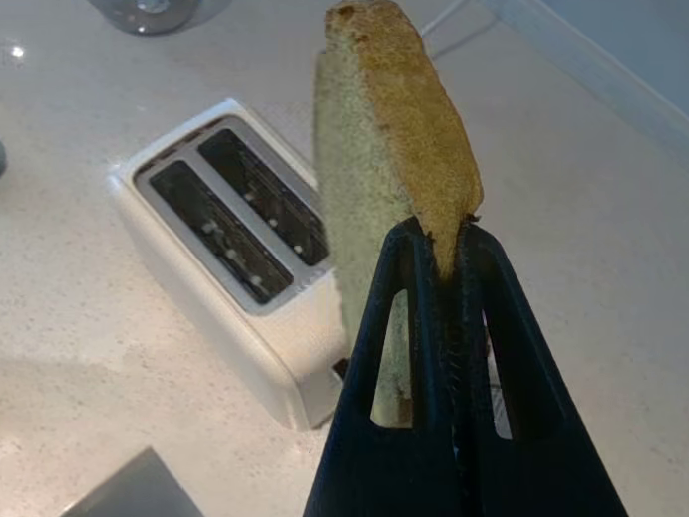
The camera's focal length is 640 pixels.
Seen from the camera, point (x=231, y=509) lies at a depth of 0.522 m.
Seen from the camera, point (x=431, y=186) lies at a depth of 0.106 m.
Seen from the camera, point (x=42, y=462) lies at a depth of 0.534 m.
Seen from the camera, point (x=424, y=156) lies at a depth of 0.109 m.
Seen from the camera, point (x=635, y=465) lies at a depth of 0.547 m.
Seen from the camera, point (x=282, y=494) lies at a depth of 0.529 m.
